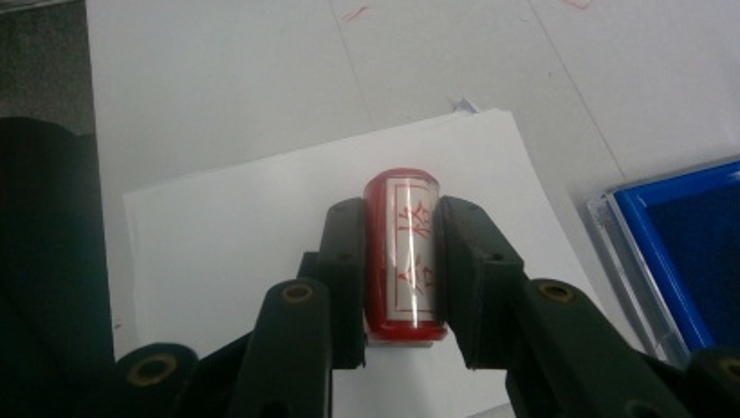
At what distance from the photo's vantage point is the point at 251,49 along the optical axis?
170mm

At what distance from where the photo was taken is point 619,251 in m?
0.14

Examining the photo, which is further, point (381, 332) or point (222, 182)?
point (222, 182)

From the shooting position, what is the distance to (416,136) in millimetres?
155

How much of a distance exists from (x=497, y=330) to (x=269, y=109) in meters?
0.13

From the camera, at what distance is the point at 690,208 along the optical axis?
0.14m

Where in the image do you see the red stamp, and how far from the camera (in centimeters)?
(403, 254), 8.9 centimeters

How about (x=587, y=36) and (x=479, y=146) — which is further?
(x=587, y=36)

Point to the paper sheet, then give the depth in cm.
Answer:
(248, 217), 14.2 cm

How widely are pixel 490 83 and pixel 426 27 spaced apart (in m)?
0.04

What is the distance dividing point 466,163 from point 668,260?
2.94 inches

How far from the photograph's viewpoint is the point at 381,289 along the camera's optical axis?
87 millimetres

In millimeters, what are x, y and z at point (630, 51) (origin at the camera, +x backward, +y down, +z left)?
(-178, -72, -119)

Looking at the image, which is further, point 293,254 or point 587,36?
point 587,36

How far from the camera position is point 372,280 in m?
0.09

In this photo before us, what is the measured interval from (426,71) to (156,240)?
12.8cm

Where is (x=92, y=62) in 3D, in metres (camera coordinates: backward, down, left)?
(-0.164, -0.062, 0.117)

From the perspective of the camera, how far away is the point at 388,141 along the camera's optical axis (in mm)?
153

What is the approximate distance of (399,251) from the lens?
90 millimetres
